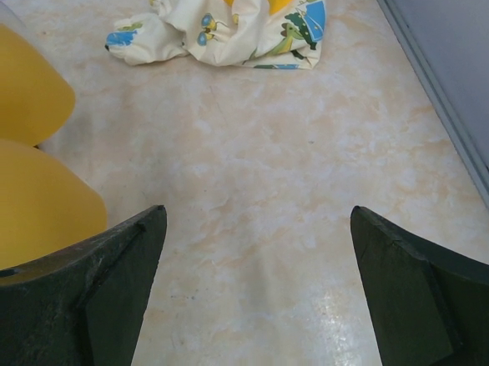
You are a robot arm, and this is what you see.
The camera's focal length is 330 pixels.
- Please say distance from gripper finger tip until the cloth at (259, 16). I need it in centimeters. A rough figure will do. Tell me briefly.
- About 30cm.
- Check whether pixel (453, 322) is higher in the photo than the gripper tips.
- No.
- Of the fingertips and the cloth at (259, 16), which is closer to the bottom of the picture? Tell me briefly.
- The fingertips are closer to the bottom edge than the cloth at (259, 16).
